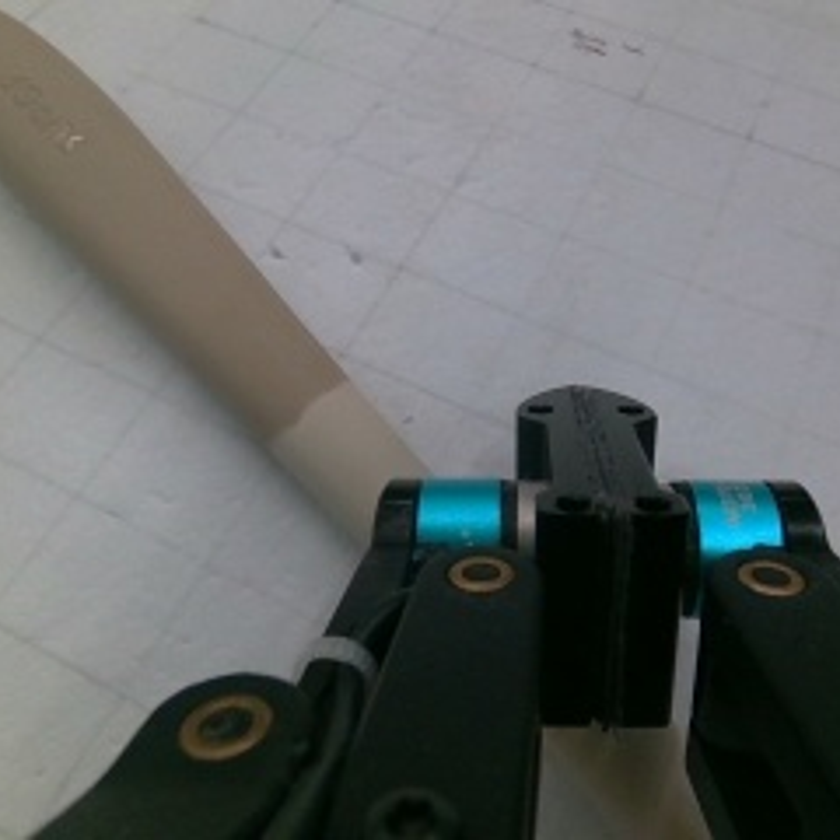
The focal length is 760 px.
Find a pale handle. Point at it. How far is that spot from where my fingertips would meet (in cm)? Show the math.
Where the fingertips would meet: at (573, 462), depth ≈ 11.2 cm
Pale handle: at (57, 141), depth ≈ 12.7 cm
Ahead = object depth - fingertip depth = 12.7 - 11.2 = 1.5 cm
Right of the fingertips ≈ -8.5 cm
Down from the fingertips ≈ -5.3 cm
Distance = √(ahead² + right² + down²) = √(1.5² + (-8.5)² + (-5.3)²) = 10.1 cm
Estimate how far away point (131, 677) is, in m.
0.10
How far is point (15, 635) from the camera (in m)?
0.10
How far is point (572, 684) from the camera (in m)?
0.07
